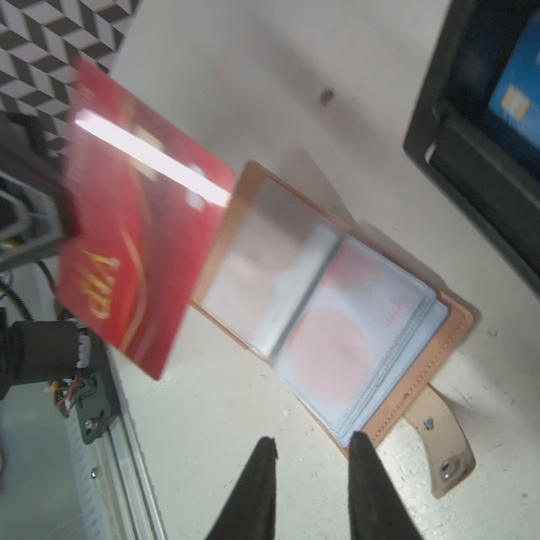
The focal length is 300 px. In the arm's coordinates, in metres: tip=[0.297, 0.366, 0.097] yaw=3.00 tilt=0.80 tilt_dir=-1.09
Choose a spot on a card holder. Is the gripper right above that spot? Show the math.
Card holder: at (458, 327)
Spot straight below the gripper: (365, 403)
Gap right in the picture ~ 0.046 m
Gap up in the picture ~ 0.038 m
Picture right, in the arm's axes = (cos(yaw), sin(yaw)) = (cos(3.00), sin(3.00)) = (-0.990, 0.141)
Picture up, in the arm's axes = (-sin(yaw), cos(yaw)) = (-0.141, -0.990)
Move = gap right * picture right + gap up * picture up = 0.046 * (-0.990, 0.141) + 0.038 * (-0.141, -0.990) = (-0.051, -0.031) m
Target = tip + move = (0.297, 0.366) + (-0.051, -0.031) = (0.246, 0.335) m
Length of the move = sqrt((-0.051)**2 + (-0.031)**2) = 0.060 m
Lined up (within 0.02 m)? 0.060 >= 0.02, so no
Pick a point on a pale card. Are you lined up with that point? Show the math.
Pale card: at (334, 355)
Spot straight below the gripper: (365, 403)
Gap right in the picture ~ -0.017 m
Gap up in the picture ~ 0.024 m
Picture right, in the arm's axes = (cos(yaw), sin(yaw)) = (cos(3.00), sin(3.00)) = (-0.990, 0.141)
Picture up, in the arm's axes = (-sin(yaw), cos(yaw)) = (-0.141, -0.990)
Move = gap right * picture right + gap up * picture up = -0.017 * (-0.990, 0.141) + 0.024 * (-0.141, -0.990) = (0.013, -0.026) m
Target = tip + move = (0.297, 0.366) + (0.013, -0.026) = (0.310, 0.340) m
Length of the move = sqrt(0.013**2 + (-0.026)**2) = 0.029 m
Lined up (within 0.02 m)? 0.029 >= 0.02, so no
